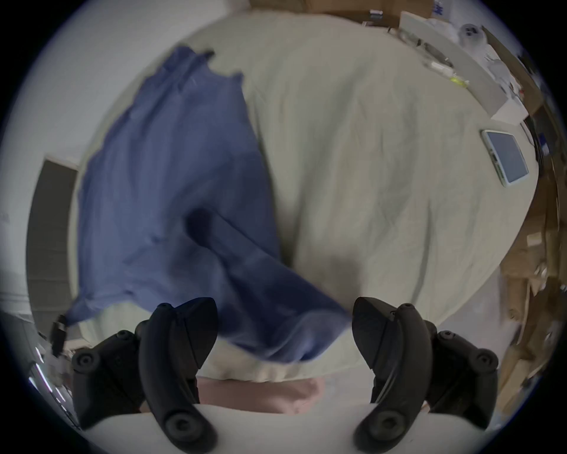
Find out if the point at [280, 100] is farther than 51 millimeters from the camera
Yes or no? yes
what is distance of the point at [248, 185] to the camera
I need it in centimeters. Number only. 15.8
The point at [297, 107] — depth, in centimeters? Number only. 11.5
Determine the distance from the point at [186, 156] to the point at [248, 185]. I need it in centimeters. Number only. 9.5
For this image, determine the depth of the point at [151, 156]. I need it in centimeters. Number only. 16.6
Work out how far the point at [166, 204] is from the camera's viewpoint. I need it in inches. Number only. 6.6
